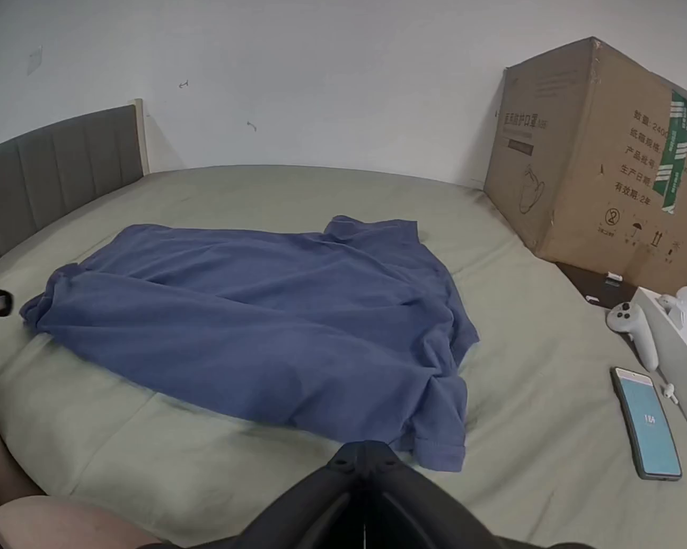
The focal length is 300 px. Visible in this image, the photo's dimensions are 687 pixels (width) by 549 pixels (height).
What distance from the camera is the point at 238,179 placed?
36.91 inches

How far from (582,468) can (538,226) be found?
541mm

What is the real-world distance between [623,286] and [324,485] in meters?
0.77

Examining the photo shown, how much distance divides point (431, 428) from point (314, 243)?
1.125ft

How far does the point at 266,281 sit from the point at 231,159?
104.9 cm

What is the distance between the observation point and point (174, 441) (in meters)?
0.19

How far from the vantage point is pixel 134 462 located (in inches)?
6.66

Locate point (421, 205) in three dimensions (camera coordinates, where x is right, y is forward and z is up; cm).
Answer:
(19.9, 76.2, 18.5)

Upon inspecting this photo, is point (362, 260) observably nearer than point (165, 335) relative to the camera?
No

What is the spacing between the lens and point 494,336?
0.33 meters

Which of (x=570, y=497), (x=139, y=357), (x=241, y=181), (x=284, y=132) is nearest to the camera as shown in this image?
(x=570, y=497)

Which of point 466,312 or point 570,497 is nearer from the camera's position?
point 570,497

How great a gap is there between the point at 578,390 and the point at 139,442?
17.40 inches

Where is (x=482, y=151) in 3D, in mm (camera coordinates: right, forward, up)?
(514, 1018, 488)

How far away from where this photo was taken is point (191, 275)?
398 millimetres

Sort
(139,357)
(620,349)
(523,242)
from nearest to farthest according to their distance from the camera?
(139,357)
(620,349)
(523,242)

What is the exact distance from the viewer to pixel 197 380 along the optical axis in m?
0.23

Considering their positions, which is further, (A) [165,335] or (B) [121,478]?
(A) [165,335]

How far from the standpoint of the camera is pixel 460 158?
41.38 inches

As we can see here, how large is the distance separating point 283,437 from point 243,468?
4.1cm

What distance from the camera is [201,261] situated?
1.373 ft

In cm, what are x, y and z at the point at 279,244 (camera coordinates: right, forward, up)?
(-10.3, 48.1, 4.9)

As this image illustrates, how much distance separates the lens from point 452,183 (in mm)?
1093
